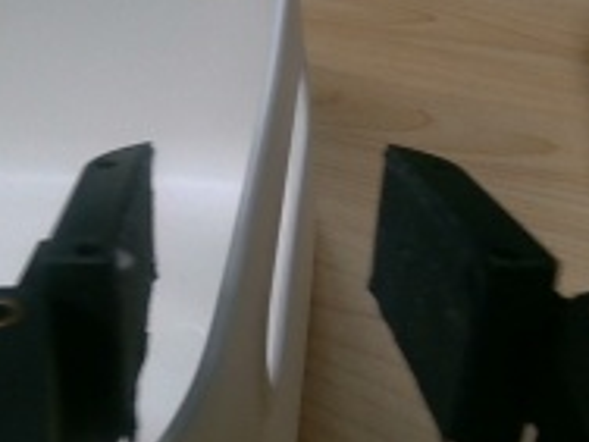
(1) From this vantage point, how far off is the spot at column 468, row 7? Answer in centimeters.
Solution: ~33.9 centimeters
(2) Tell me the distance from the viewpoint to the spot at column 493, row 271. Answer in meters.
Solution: ~0.073 meters
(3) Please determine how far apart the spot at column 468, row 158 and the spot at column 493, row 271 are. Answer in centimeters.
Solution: ~22.4 centimeters
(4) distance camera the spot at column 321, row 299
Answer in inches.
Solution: ~10.3 inches
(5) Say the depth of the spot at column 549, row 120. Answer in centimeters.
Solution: ~29.6 centimeters
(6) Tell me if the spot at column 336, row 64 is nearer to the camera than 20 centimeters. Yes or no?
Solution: no
